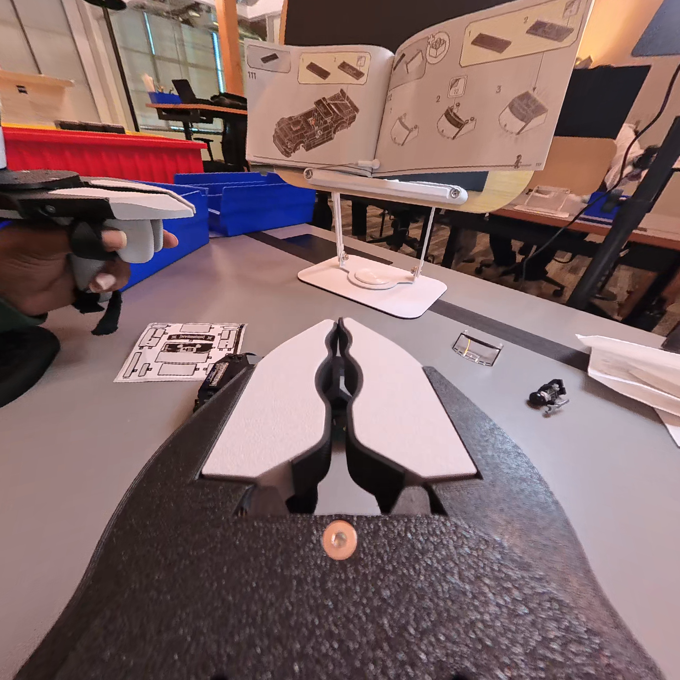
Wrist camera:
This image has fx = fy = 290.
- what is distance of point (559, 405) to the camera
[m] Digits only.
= 0.269
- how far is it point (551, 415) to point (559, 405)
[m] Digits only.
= 0.012
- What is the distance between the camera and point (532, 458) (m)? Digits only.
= 0.230
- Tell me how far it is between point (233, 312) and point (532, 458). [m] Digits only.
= 0.359
